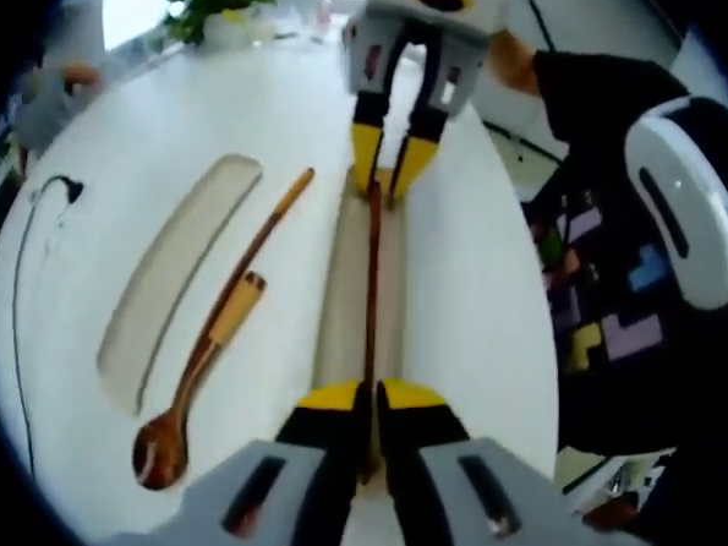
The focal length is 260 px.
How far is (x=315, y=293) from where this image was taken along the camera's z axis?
17.1 cm

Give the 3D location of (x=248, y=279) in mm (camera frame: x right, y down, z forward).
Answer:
(-76, 5, 158)

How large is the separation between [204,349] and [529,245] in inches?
11.93

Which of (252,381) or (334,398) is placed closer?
(334,398)

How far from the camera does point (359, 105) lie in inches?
5.23

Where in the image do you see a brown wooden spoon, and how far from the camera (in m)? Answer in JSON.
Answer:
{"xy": [201, 364], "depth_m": 0.127}

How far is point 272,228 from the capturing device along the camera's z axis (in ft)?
0.610

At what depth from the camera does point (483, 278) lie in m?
0.200

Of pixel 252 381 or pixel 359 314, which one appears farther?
pixel 359 314

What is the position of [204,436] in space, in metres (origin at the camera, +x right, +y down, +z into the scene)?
(-0.100, 0.102, 0.112)

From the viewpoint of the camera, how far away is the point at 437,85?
0.394 ft

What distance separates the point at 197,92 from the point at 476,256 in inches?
19.60

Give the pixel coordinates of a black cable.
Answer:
[74,189]

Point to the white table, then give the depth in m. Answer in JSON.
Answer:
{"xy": [488, 283], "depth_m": 0.199}

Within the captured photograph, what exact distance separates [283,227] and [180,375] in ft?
0.441

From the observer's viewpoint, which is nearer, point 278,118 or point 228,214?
point 228,214

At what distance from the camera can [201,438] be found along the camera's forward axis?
0.111 metres

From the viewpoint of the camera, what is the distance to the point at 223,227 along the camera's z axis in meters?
0.181

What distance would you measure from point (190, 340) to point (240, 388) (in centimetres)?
4.8

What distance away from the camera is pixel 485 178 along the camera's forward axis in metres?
0.271

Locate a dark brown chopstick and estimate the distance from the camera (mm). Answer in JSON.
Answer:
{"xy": [371, 283], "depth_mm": 173}
